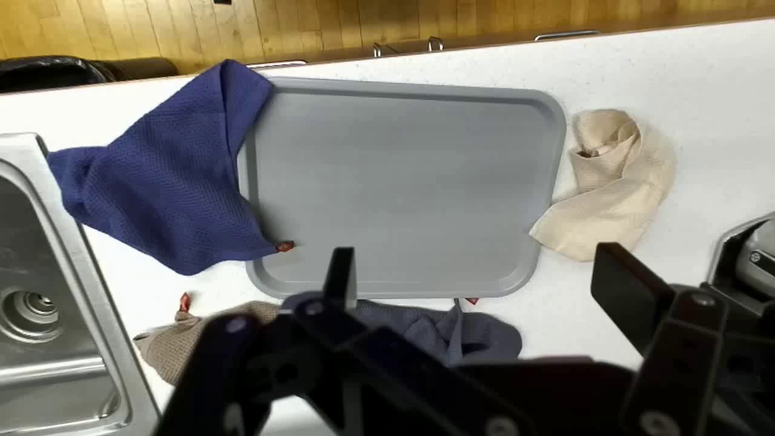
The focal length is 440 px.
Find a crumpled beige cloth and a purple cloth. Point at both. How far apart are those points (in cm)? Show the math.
Crumpled beige cloth: at (617, 188), depth ~ 57.2 cm
Purple cloth: at (176, 182), depth ~ 52.1 cm
Gap in the image plane ~ 54.6 cm
Depth gap = 57.2 - 52.1 = 5.1 cm
Total distance = sqrt(gap in the image plane**2 + depth gap**2) = sqrt(54.6**2 + 5.1**2) = 54.8 cm
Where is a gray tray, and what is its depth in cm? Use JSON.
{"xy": [394, 170], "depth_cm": 58.1}
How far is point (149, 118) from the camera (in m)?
0.520
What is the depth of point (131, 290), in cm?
61.5
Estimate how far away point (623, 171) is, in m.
0.556
